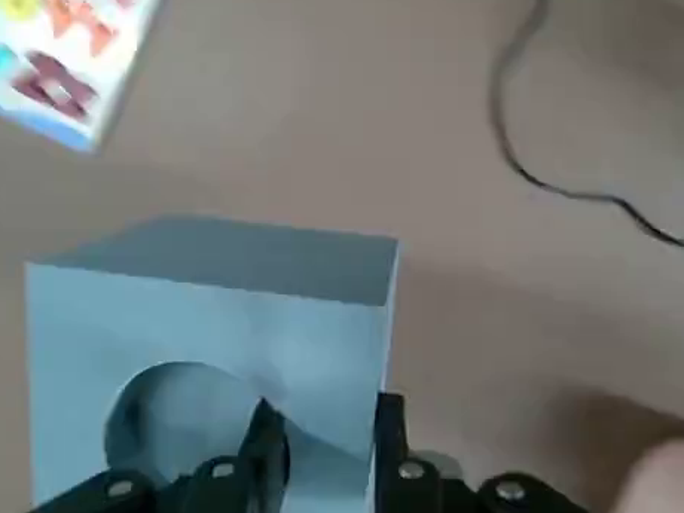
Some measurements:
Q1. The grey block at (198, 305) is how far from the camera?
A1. 15.4 cm

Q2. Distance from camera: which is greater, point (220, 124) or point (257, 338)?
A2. Point (220, 124)

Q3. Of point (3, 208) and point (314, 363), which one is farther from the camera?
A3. Point (3, 208)

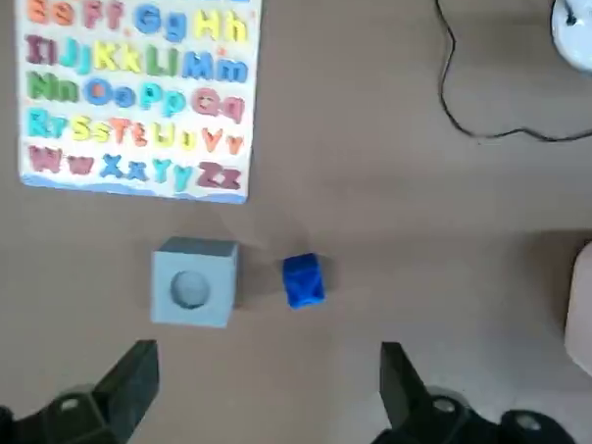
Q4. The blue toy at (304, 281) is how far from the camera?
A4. 46.6 cm

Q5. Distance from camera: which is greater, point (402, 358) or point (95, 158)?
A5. Point (95, 158)

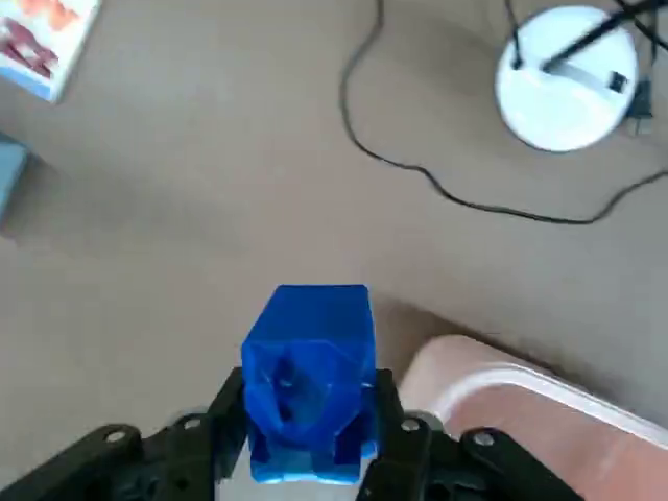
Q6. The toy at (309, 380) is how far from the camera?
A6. 13.1 cm

